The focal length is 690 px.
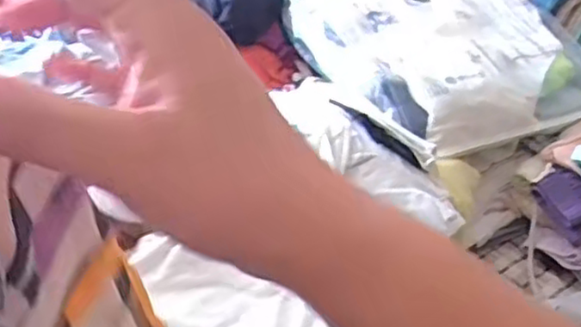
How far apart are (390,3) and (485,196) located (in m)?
0.369

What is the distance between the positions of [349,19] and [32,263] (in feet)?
3.003

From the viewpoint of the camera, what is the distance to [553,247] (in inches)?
36.85

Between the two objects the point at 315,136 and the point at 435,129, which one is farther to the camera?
the point at 435,129

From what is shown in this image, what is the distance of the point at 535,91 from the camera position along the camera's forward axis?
38.76 inches

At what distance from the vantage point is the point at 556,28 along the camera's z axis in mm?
1076

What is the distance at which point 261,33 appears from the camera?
1.239 metres

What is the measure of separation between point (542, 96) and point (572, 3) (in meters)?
0.201

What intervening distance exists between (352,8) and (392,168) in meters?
0.394

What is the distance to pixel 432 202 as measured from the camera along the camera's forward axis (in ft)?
2.646

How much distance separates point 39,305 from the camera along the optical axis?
25.4 cm

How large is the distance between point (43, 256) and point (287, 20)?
3.364ft

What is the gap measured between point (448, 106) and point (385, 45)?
0.613ft

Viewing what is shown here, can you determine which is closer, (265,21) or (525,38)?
(525,38)

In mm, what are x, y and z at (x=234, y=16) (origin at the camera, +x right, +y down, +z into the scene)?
(-91, -245, 1192)

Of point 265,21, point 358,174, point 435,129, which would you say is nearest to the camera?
point 358,174

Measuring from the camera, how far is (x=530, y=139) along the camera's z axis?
1.064 meters

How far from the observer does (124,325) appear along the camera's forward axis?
0.319 meters

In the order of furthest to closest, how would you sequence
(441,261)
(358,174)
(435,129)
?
(435,129), (358,174), (441,261)

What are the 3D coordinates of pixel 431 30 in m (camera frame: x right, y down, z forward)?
(0.227, -0.212, 1.096)

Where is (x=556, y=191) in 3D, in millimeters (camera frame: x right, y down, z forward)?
(365, 38, 910)

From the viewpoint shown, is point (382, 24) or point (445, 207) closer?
point (445, 207)

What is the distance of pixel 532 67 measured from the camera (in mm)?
1009
